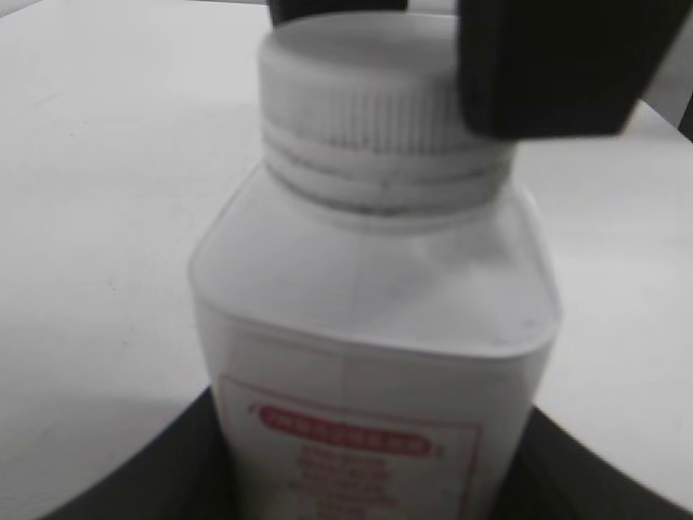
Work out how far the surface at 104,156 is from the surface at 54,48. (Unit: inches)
7.4
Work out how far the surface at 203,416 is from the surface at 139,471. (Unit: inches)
0.6
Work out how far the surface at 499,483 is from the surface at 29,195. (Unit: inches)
9.2
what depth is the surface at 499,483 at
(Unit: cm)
8.9
